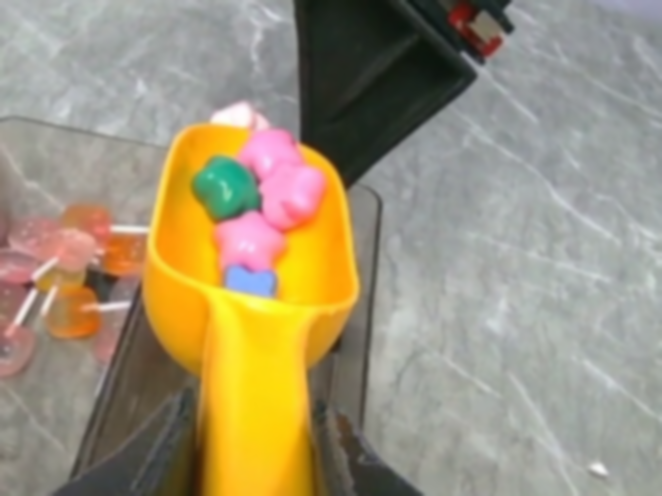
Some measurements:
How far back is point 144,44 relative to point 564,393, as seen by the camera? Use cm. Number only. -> 12
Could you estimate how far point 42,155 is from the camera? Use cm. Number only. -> 36
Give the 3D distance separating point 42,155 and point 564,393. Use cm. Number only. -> 27
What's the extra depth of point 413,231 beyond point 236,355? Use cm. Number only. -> 23
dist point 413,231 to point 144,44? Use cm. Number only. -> 20
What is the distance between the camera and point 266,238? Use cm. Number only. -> 24
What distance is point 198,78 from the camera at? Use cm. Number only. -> 44
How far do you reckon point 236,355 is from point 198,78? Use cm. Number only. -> 31
